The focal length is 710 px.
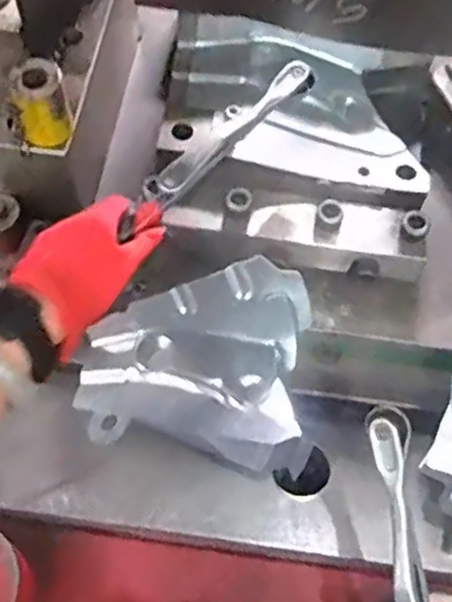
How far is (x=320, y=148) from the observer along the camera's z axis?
65.0 cm

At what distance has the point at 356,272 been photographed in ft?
2.08

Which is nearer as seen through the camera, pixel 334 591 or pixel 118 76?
pixel 334 591

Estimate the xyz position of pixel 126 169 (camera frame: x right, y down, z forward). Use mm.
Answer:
(-101, -133, 730)

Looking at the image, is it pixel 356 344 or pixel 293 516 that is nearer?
pixel 293 516

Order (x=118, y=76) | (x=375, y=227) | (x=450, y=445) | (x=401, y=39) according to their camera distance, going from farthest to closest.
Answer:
(x=118, y=76)
(x=375, y=227)
(x=450, y=445)
(x=401, y=39)

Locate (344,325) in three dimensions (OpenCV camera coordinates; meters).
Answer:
(0.105, 0.022, 0.636)

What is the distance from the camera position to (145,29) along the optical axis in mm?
765

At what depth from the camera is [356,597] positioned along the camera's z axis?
24.10 inches

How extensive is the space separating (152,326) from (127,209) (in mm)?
122

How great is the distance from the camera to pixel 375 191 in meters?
0.65

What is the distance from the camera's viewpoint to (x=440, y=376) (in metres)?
0.61

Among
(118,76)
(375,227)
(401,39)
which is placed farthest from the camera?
(118,76)

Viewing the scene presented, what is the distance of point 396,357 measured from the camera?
2.087 ft

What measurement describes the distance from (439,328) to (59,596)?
406 mm

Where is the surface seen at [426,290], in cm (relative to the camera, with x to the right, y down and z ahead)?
(18.6, -0.9, 66.7)

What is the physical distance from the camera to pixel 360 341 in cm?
65.7

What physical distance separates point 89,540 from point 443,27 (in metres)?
0.48

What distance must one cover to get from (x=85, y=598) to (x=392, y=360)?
0.34 m

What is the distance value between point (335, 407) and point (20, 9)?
1.643 feet

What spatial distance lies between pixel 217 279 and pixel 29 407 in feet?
0.64

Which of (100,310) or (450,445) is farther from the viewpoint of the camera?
(450,445)

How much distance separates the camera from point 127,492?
1.974ft
